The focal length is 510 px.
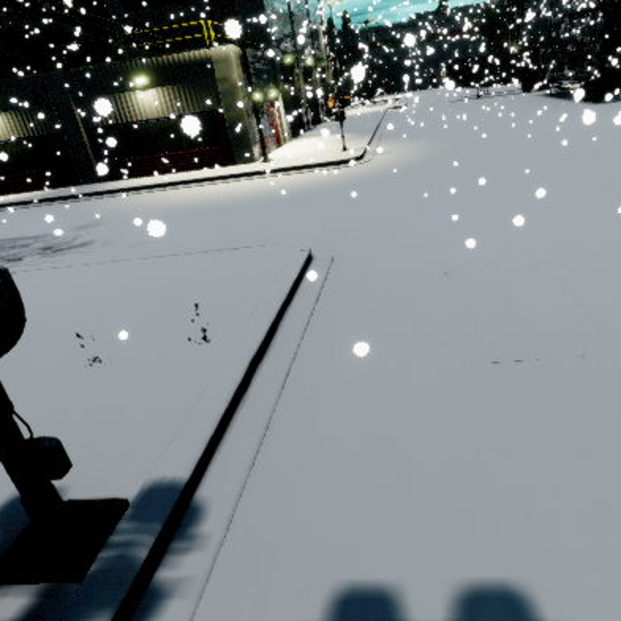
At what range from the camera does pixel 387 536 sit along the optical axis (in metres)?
3.58

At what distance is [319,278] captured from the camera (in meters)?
8.84

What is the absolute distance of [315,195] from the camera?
1648 centimetres

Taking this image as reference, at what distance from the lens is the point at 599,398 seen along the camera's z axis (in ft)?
14.9

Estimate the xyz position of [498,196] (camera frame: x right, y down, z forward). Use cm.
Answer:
(476, -284, 1250)

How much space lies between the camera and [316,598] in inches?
128

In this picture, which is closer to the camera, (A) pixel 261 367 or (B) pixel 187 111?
(A) pixel 261 367

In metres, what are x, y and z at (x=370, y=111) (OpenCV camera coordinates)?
(6.12, -19.33, 50.60)

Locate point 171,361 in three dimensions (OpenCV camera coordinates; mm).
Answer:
(-1680, 641, 6401)

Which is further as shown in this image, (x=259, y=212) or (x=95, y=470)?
(x=259, y=212)

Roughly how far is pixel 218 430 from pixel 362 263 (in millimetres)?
5309

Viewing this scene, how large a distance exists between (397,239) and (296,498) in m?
7.34

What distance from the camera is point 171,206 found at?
18.7 metres

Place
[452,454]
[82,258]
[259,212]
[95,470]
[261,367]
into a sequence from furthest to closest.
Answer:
[259,212]
[82,258]
[261,367]
[95,470]
[452,454]

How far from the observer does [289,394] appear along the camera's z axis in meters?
5.69

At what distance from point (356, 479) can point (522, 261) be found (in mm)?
5561

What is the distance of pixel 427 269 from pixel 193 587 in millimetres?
6430

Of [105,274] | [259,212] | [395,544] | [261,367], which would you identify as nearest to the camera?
[395,544]

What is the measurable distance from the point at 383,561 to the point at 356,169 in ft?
59.4

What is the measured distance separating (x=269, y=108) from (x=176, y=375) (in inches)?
1028

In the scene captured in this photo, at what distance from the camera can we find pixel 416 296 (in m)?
7.64

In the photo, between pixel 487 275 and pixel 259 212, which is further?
pixel 259 212

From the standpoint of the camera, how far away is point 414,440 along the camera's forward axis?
454 cm
